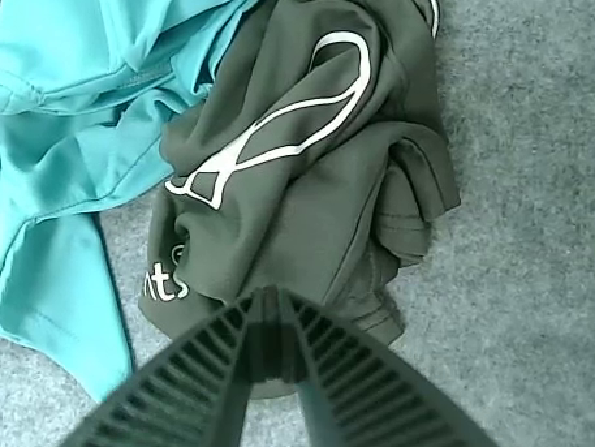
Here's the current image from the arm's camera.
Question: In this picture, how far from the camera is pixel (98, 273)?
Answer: 10.3 inches

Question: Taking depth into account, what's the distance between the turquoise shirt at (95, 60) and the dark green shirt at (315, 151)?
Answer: 3.8 inches

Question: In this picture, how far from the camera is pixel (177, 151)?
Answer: 9.1 inches

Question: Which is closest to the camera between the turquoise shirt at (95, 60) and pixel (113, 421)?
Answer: Pixel (113, 421)

